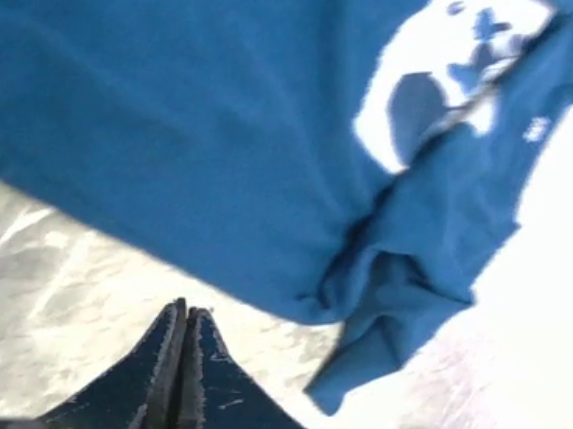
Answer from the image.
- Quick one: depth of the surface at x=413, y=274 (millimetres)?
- 374mm.
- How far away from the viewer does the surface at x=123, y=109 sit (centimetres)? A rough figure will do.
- 22cm.
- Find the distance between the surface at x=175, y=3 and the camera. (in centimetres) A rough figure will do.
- 23cm.
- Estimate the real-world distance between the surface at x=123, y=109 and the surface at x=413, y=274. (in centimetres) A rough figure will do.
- 22cm.
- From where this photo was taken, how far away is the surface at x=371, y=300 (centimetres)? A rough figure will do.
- 38cm.
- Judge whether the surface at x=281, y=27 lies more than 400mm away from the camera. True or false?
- False.
